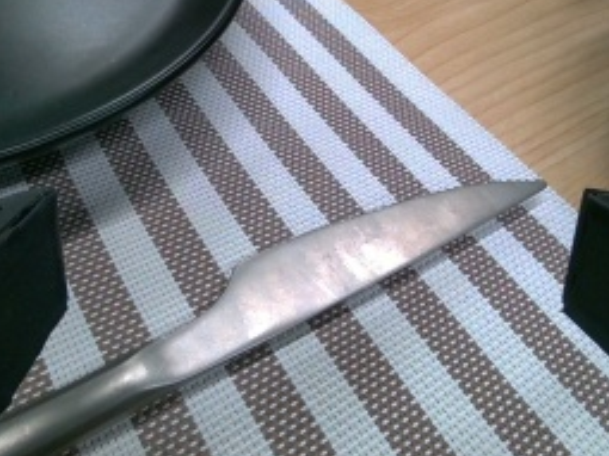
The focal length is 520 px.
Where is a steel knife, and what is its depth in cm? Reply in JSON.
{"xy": [335, 278], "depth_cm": 12.9}
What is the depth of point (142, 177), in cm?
14.9
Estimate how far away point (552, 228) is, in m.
0.15
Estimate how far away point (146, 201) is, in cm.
14.4
